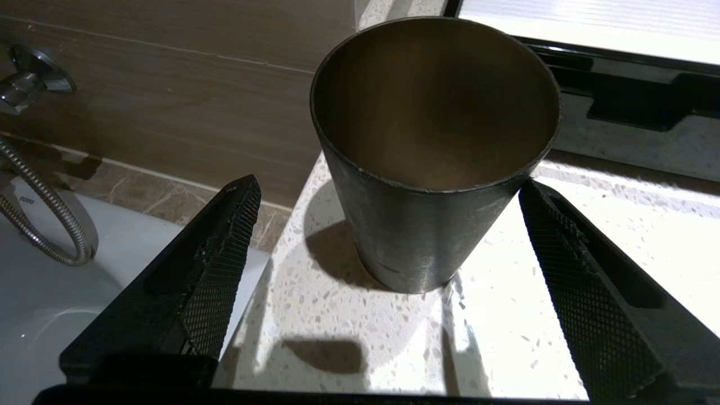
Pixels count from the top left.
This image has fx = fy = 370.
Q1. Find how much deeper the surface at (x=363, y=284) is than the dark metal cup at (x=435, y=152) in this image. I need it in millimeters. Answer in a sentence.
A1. Behind the dark metal cup at (x=435, y=152), at a greater camera distance, sits the surface at (x=363, y=284), by 27 millimeters.

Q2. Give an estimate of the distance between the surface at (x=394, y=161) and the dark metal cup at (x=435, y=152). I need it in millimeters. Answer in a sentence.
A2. The distance of the surface at (x=394, y=161) from the dark metal cup at (x=435, y=152) is about 20 millimeters.

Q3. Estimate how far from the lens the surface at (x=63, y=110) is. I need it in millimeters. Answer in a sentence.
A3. The surface at (x=63, y=110) lies at roughly 518 millimeters from the camera.

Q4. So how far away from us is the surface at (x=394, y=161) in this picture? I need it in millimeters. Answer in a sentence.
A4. Relative to the camera, the surface at (x=394, y=161) sits at a depth of 174 millimeters.

